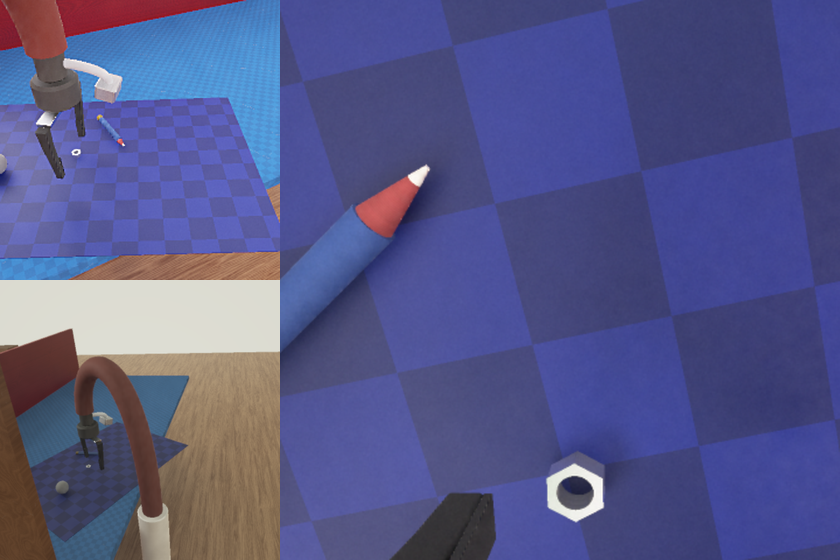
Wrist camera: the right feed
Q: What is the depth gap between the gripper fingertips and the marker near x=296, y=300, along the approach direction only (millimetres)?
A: 23 millimetres forward.
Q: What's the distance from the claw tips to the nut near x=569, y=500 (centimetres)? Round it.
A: 5 centimetres, roughly.
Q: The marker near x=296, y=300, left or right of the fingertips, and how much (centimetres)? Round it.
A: Best guess: 11 centimetres left.
